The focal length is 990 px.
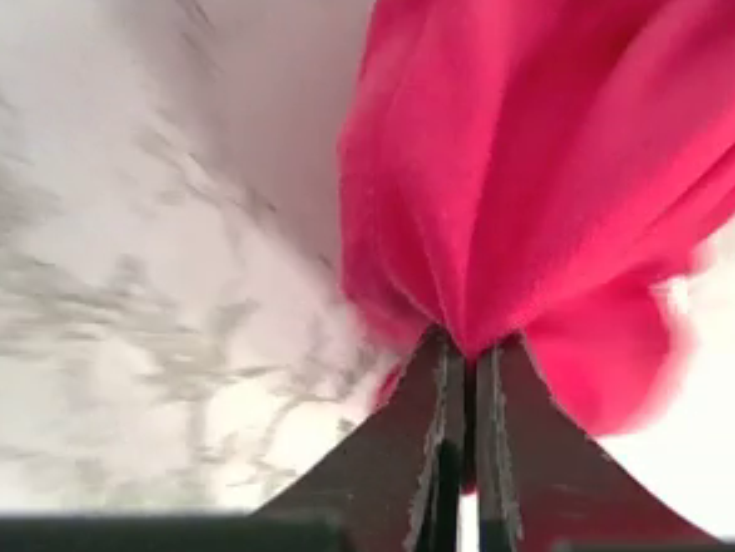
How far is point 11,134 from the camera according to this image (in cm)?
22.8

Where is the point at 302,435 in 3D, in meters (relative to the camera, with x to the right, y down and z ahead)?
(-0.018, 0.045, 0.285)

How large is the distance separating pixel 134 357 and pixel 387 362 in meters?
0.07

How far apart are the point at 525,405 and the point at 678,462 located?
29.0 cm

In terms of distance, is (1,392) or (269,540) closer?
(269,540)

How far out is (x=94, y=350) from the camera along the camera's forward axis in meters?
0.25

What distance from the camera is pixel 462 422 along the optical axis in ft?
0.34

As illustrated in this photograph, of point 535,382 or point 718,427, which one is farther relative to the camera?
point 718,427

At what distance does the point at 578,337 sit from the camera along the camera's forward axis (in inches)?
11.34

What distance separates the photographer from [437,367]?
0.392 ft

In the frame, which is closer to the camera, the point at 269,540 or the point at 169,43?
the point at 269,540

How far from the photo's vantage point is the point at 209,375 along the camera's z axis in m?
0.27

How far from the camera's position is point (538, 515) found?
0.252ft

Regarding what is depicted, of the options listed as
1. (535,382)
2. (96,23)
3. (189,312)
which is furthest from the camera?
(189,312)

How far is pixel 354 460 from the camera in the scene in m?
0.09

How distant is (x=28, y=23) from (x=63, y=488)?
112mm

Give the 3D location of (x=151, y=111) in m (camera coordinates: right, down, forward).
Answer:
(-0.051, -0.040, 0.241)

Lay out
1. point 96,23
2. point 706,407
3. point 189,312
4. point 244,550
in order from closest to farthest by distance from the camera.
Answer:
1. point 244,550
2. point 96,23
3. point 189,312
4. point 706,407

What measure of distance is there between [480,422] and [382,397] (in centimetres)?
19.2

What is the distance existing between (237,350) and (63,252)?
0.05 metres

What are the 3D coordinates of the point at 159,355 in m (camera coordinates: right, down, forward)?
(-0.052, 0.020, 0.258)

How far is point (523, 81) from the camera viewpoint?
0.26 metres

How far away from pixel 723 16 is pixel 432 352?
20.1 cm
